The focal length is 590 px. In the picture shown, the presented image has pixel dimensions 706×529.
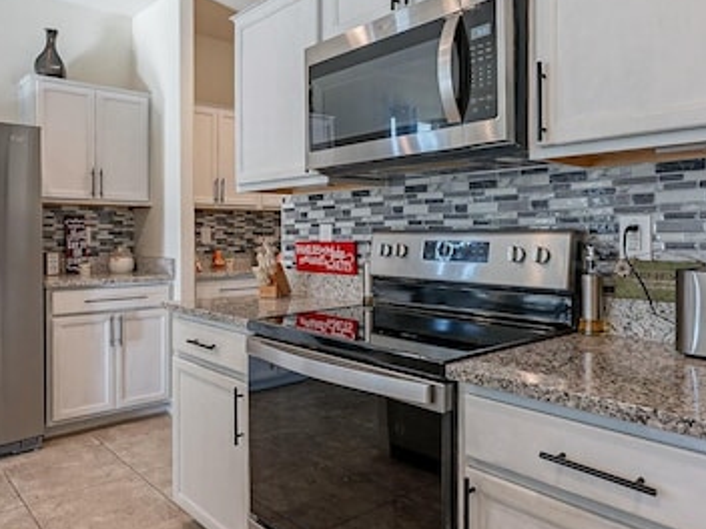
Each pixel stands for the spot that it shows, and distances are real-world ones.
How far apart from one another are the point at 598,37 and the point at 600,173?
1.34ft

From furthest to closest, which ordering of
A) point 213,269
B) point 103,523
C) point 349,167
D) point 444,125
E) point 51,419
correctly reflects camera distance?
point 213,269 → point 51,419 → point 103,523 → point 349,167 → point 444,125

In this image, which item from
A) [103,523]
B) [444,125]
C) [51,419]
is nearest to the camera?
[444,125]

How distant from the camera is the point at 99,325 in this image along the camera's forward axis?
3316 millimetres

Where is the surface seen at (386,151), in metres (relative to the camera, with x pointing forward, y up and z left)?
(1.70, 0.33, -0.09)

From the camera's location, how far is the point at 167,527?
2298 millimetres

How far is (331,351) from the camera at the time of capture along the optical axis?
4.88ft

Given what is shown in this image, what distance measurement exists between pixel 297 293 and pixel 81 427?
1801 millimetres

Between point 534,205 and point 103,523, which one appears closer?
point 534,205

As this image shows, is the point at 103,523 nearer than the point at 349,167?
No

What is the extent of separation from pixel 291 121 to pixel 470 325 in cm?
100

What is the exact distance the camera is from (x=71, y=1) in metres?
3.65

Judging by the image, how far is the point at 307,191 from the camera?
2462 millimetres

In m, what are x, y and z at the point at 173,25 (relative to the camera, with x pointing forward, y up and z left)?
(3.56, 1.52, 1.14)

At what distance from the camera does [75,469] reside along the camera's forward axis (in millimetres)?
2836

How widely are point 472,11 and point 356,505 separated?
1.26 metres

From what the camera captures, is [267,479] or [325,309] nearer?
[267,479]

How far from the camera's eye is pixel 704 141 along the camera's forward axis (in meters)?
1.23

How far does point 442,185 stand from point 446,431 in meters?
0.99

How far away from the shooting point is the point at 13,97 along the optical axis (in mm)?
3479

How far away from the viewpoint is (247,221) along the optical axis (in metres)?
4.51

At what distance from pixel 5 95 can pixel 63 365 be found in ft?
5.67

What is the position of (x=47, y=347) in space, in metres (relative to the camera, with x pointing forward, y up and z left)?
(3.13, -0.46, 1.69)
